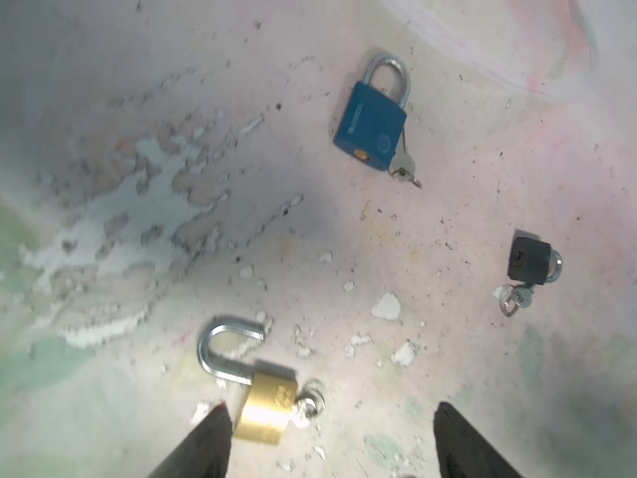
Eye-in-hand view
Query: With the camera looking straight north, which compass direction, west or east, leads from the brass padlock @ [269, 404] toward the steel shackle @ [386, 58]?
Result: east
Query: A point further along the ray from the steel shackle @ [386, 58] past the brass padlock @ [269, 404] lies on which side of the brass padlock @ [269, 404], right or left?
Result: left
